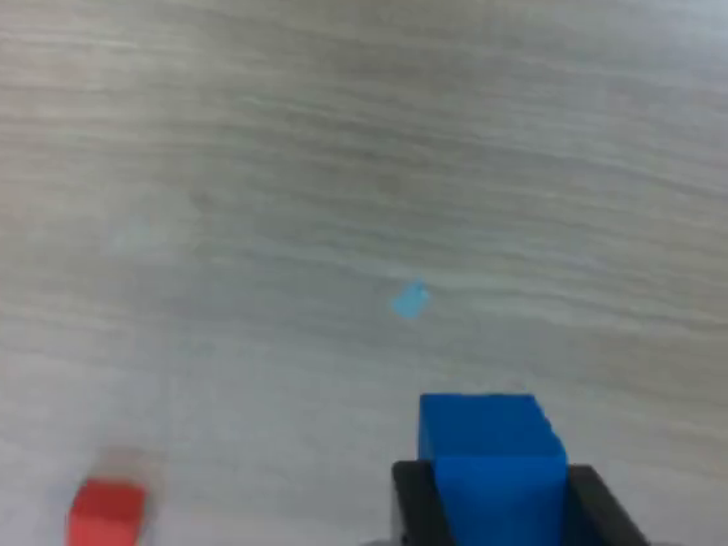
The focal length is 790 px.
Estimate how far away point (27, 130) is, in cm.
27.9
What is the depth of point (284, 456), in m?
0.33
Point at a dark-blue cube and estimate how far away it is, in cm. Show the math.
Location: (488, 503)
Edges: (434, 469), (566, 469)
Apparent span = 566 - 434 = 132 px
Actual span: about 2.3 cm
Distance = focal length * actual span / apparent span = 790 * 2.3 / 132 = 13.8 cm
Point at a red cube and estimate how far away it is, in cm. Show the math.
Location: (107, 510)
Edges: (71, 511), (142, 517)
Apparent span = sqrt((142 - 71)^2 + (517 - 511)^2) = 71 px
Actual span: about 2.7 cm
Distance = focal length * actual span / apparent span = 790 * 2.7 / 71 = 30.0 cm
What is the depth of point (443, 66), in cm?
27.2
